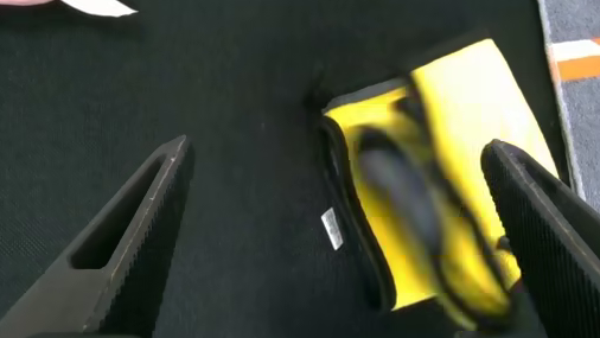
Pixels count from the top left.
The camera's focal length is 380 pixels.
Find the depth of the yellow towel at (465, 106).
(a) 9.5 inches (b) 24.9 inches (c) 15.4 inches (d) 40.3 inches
a
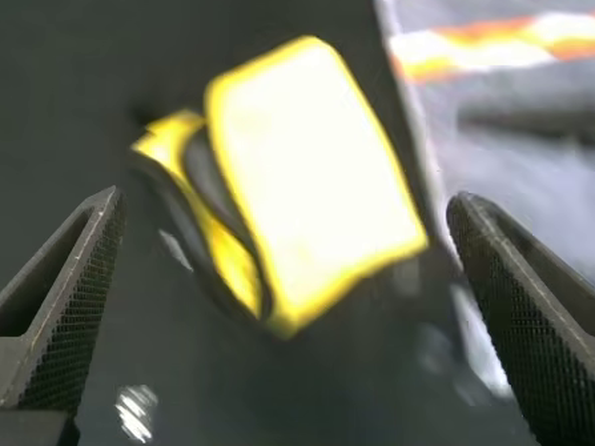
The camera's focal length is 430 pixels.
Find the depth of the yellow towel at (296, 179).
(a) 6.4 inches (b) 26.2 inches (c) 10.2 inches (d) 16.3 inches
c
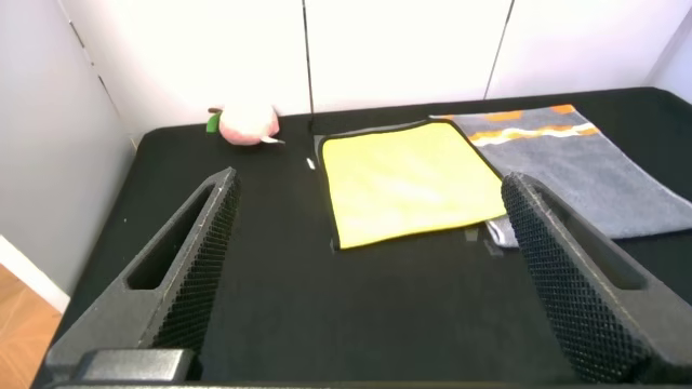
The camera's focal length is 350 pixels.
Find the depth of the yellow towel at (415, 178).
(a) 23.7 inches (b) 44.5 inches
a
